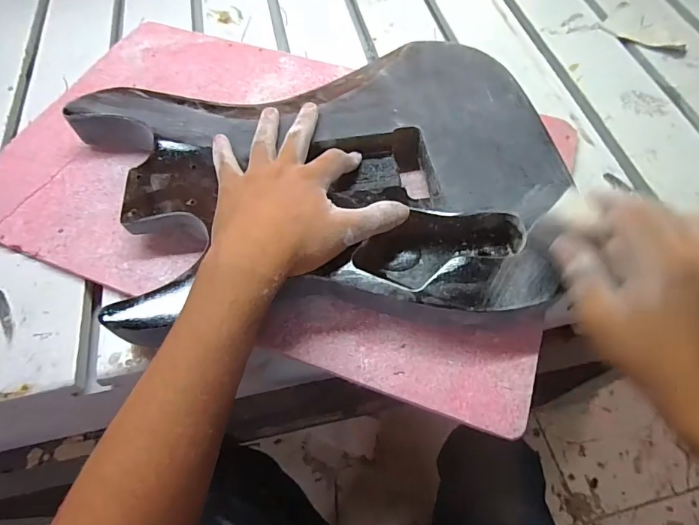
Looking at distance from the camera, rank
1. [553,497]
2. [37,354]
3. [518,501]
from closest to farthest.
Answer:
[37,354] < [518,501] < [553,497]

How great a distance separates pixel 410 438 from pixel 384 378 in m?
0.787

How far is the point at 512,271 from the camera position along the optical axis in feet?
1.037

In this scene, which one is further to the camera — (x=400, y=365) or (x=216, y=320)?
(x=400, y=365)

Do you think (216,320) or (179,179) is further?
(179,179)

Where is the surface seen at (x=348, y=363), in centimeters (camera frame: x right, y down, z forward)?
(-0.1, 7.7, 32.7)

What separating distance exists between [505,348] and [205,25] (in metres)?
0.534

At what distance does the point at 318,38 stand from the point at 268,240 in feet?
1.259

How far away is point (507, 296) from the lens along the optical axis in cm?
30.7

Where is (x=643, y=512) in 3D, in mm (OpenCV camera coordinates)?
(654, 556, 955)

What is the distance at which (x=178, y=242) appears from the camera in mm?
375

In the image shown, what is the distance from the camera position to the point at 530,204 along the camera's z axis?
0.344m

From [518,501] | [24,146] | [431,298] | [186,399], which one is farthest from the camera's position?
[518,501]

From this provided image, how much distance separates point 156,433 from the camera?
230 millimetres

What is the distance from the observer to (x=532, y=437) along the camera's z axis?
104.0cm

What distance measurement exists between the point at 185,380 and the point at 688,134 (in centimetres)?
53.1

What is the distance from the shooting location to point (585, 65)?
50.7 cm

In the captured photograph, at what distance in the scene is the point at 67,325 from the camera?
0.357 metres

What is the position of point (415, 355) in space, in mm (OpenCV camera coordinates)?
(50, 71, 329)

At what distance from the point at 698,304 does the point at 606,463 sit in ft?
3.191

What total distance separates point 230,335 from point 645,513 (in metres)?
1.134

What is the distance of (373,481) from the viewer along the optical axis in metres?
0.999

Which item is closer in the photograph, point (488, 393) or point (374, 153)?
point (488, 393)
